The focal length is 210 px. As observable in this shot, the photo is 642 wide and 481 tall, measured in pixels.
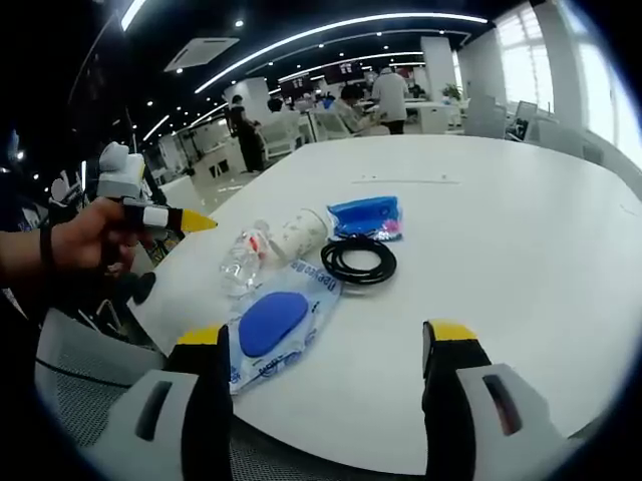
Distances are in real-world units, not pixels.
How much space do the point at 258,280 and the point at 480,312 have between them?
1.095ft

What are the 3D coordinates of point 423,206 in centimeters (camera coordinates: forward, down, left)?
(39.9, -6.4, -20.5)

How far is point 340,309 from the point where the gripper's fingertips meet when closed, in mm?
137

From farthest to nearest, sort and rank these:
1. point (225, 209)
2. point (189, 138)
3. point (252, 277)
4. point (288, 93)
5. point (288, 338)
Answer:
point (189, 138), point (288, 93), point (225, 209), point (252, 277), point (288, 338)

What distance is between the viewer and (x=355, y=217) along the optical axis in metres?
0.38

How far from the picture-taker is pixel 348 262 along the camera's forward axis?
327mm

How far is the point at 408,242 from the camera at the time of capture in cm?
32.9

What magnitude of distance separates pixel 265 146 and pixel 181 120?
3660 millimetres

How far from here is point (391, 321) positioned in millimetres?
227

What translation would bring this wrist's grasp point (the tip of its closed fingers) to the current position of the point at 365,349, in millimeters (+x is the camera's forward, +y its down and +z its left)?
(80, 67, -35)

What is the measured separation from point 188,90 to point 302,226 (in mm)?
5771

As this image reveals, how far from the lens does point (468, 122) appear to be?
5.020 ft

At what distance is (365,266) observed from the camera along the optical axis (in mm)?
311

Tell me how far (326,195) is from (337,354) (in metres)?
0.40

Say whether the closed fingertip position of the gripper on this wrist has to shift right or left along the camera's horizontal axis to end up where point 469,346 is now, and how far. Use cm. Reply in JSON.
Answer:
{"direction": "right", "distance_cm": 5.5}

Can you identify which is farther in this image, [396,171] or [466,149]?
[466,149]

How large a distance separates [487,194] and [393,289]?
13.81 inches

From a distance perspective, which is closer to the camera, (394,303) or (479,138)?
(394,303)

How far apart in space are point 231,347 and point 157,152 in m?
5.92

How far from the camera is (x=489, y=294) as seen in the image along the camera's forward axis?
209 mm

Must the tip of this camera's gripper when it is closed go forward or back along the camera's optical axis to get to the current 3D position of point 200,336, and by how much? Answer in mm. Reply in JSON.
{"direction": "back", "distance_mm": 42}

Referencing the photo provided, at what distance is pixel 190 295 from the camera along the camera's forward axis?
0.34m

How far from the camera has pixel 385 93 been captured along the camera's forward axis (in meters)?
2.10

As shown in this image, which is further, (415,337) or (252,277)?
(252,277)

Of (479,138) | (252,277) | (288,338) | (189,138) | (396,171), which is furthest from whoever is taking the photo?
(189,138)

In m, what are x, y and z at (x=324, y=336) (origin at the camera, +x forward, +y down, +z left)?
(0.233, 0.117, -0.001)

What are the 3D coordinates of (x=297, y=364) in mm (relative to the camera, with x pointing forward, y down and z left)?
(209, 143, 30)
